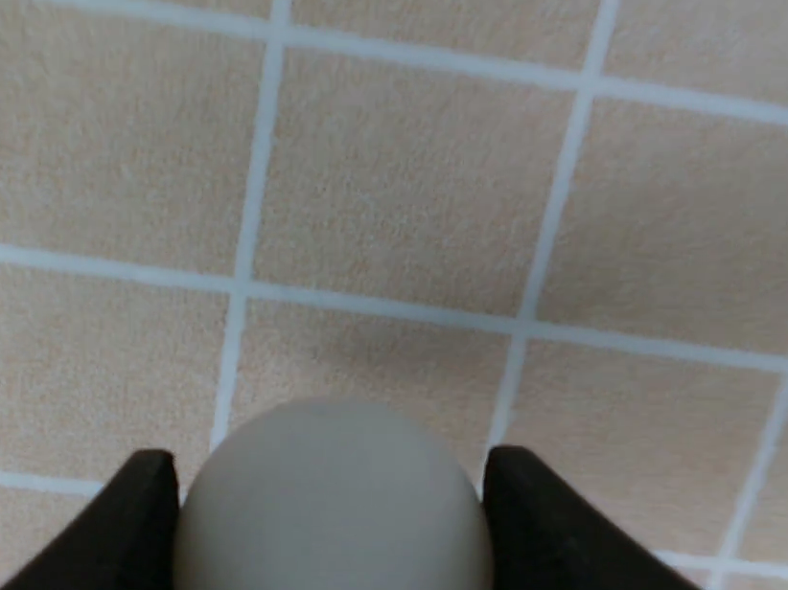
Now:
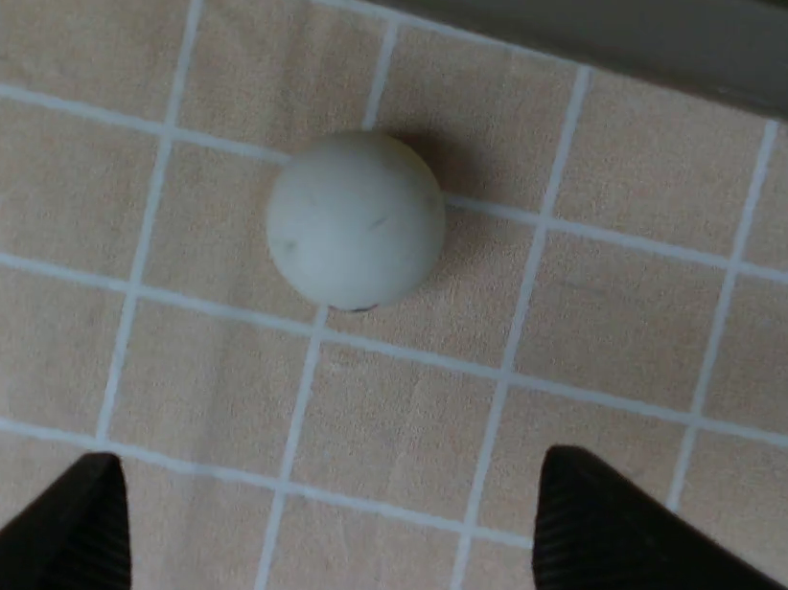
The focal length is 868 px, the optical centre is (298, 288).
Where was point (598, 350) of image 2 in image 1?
out of view
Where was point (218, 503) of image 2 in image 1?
out of view
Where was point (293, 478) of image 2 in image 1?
out of view
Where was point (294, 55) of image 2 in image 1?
out of view
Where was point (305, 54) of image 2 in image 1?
out of view
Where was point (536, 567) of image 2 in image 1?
on the gripper
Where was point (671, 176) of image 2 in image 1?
out of view
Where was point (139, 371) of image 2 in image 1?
out of view
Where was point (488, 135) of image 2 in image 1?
out of view
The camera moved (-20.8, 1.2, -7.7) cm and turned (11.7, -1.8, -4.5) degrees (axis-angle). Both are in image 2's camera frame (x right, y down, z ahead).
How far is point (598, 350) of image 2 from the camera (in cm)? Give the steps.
Match in image 1: out of view, so can't triangulate
Estimated depth ≈ 21.7 cm
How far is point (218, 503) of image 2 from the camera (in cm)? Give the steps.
Match in image 1: out of view, so can't triangulate
Estimated depth ≈ 21.9 cm
